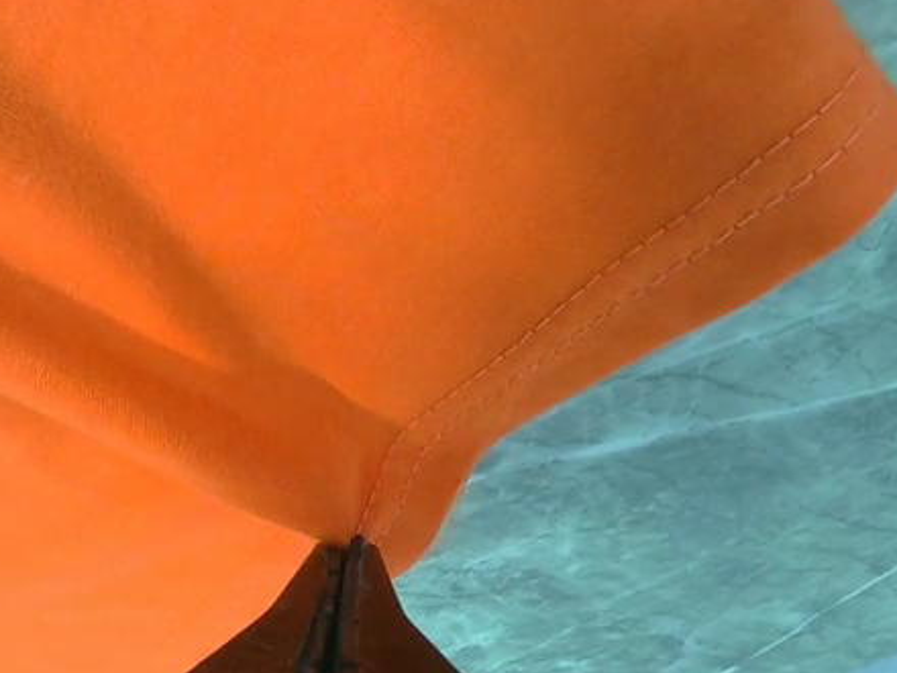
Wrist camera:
**To grab the orange cloth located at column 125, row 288, do I steer left or right?**
left

**what's the forward distance to the orange cloth from the fingertips along the gripper's axis
I need it in centimeters.**
~1.7 centimeters

